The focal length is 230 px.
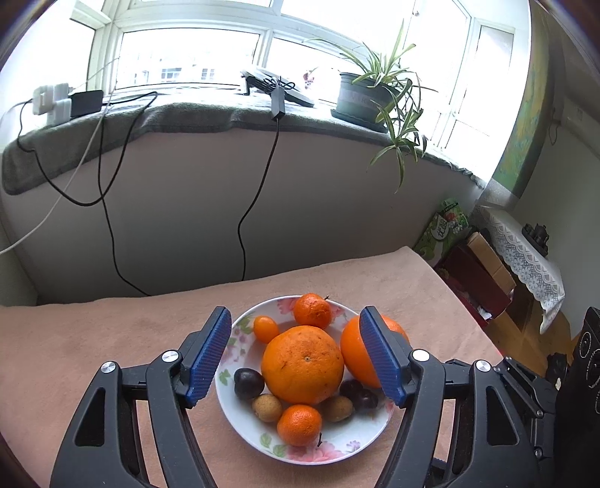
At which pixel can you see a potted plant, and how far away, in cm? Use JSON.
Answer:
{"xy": [360, 97], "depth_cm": 40.5}

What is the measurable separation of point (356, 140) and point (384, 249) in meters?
0.42

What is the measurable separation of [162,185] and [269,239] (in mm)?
232

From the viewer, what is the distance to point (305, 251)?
0.53 metres

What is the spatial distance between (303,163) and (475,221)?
1068mm

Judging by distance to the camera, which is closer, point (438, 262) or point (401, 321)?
point (401, 321)

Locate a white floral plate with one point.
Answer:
(348, 448)

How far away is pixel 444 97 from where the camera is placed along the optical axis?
1.30 metres

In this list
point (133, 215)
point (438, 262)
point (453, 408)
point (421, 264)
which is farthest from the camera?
point (438, 262)

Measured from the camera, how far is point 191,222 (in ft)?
1.14

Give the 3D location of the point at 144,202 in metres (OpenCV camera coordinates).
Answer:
(-0.225, -0.071, 0.287)

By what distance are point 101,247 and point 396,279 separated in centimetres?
50.6

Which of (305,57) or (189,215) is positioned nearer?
(189,215)

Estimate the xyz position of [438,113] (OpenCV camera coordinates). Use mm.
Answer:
(1209, -1143, 1413)

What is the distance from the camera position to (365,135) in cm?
39.7

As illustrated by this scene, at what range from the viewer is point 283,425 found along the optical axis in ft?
0.45

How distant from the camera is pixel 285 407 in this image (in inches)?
6.25

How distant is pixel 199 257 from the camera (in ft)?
1.31

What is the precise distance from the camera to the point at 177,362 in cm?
6.9
